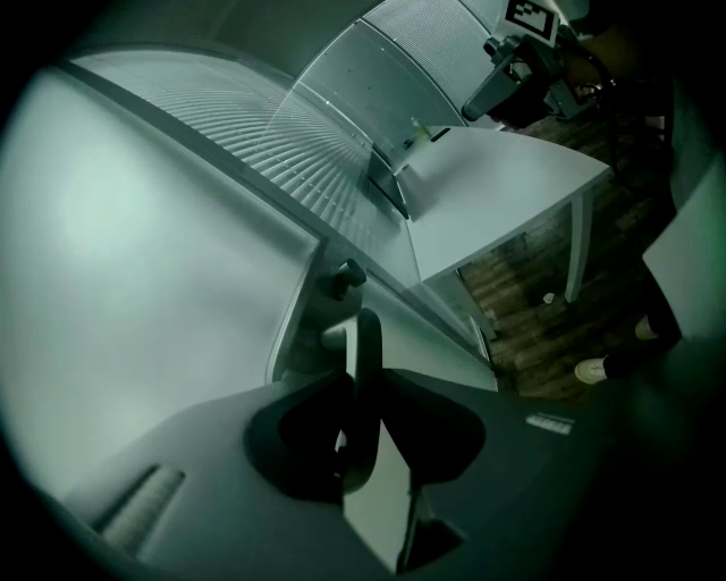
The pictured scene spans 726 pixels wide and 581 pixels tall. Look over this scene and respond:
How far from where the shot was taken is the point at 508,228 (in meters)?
0.313

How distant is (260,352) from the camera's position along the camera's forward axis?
140 mm

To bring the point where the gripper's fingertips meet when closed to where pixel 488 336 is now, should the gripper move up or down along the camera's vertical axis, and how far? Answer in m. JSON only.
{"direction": "down", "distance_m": 0.215}

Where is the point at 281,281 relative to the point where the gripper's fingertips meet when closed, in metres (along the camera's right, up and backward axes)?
(-0.106, 0.059, -0.083)

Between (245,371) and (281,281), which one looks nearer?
(245,371)

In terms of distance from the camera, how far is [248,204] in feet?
0.658

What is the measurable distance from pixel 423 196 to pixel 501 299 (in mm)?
784

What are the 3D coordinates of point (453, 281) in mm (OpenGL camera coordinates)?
(280, 15, -495)

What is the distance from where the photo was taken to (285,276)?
0.656 ft

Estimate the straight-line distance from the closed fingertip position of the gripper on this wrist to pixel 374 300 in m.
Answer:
0.171

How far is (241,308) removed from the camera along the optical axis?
14.5cm

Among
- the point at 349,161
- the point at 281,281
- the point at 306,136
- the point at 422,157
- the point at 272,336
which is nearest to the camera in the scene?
the point at 272,336

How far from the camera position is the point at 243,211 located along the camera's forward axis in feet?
0.621

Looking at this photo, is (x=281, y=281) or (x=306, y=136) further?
(x=306, y=136)

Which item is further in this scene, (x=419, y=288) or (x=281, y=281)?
(x=419, y=288)

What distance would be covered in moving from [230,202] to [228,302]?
0.141 meters

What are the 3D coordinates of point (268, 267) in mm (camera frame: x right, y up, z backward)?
(-113, 23, -187)

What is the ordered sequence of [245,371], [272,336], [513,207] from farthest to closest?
[513,207] > [272,336] > [245,371]

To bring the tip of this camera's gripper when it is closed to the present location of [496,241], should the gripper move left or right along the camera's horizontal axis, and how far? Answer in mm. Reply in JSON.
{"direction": "right", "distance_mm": 304}

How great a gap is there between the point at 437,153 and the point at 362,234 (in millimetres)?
886

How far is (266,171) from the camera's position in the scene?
9.63 inches

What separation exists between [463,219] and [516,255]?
2.833 feet

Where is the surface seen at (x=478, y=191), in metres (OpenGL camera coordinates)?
(0.361, 0.301, -0.436)

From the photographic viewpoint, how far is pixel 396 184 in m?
0.889

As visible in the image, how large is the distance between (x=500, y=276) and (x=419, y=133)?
4.175 ft

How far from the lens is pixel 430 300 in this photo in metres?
0.462

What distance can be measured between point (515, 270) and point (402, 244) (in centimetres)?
90.9
